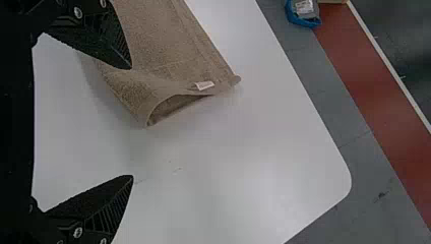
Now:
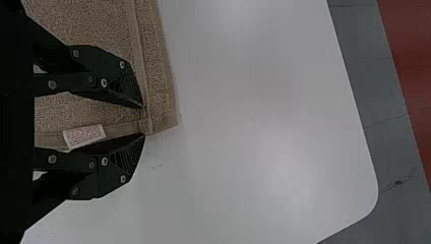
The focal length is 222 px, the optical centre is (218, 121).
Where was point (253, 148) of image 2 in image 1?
[247, 150]
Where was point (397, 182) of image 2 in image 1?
[380, 194]
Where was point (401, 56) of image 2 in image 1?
[350, 83]
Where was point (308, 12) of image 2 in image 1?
[267, 50]
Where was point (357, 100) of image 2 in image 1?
[325, 124]
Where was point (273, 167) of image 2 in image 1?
[265, 162]
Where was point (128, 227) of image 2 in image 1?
[160, 220]
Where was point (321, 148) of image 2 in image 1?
[298, 145]
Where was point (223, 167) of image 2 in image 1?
[226, 166]
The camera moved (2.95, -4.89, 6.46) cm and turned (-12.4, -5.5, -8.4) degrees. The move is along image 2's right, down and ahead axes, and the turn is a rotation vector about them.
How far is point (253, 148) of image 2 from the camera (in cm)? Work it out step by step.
In image 1: (247, 150)
Lens distortion: small
Without the rotation = (247, 150) rotated by (12.4, 5.5, 8.4) degrees = (268, 108)
Parallax in y = 108 - 148 = -40 px
Pixels from centre = 108 - 121 = -13 px
Depth = (focal length · move down - pixels from centre · move ahead) / parallax = (222 · (-4.89) - (-13) · 6.46) / (-40) = (-1085.58 - (-83.98)) / (-40) = -1001.6 / (-40) = 25.0 cm
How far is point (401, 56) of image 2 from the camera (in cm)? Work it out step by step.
In image 1: (350, 83)
Lens distortion: small
Without the rotation = (350, 83) rotated by (12.4, 5.5, 8.4) degrees = (398, 51)
Parallax in y = 51 - 56 = -5 px, too small to triangulate
Depth by eye ≈ 163.3 cm
